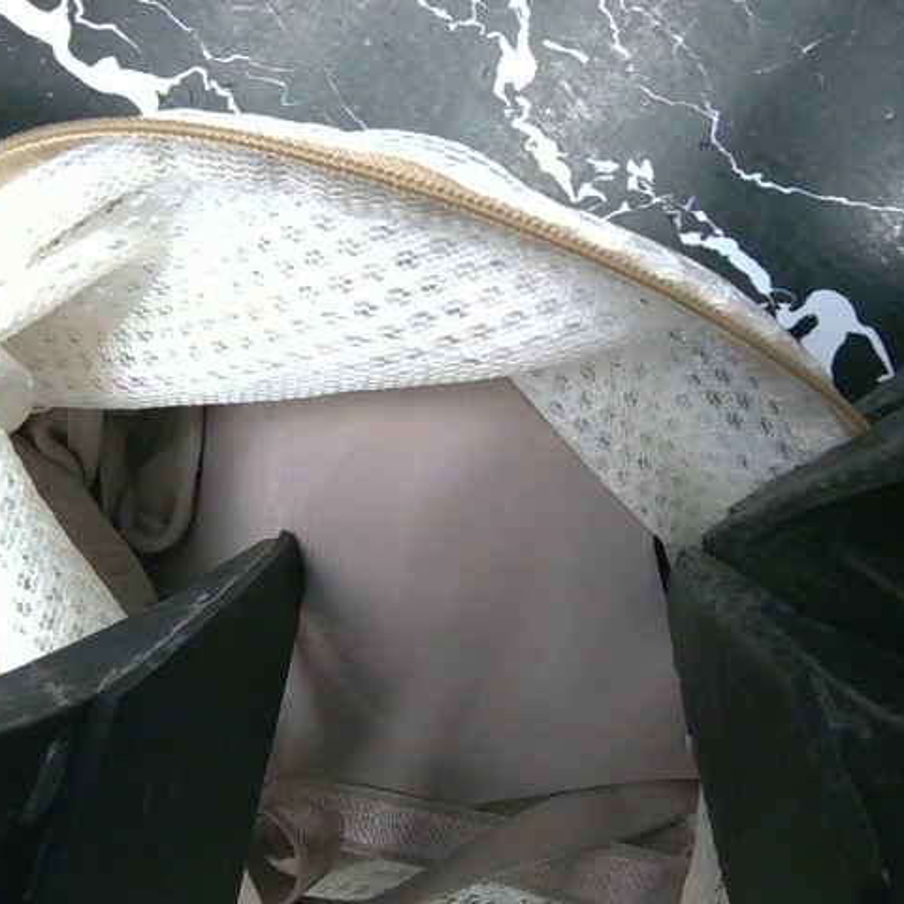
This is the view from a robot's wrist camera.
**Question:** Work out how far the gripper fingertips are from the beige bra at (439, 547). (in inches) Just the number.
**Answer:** 0.3

